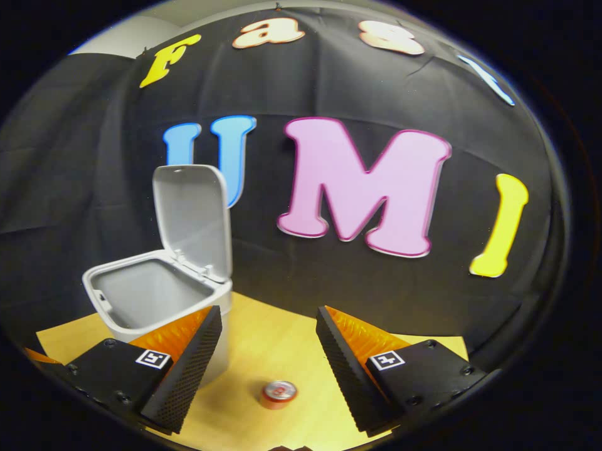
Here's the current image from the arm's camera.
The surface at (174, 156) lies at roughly 46.3 centimetres from the camera.
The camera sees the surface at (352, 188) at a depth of 38.9 centimetres.
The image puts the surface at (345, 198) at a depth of 39.8 centimetres.
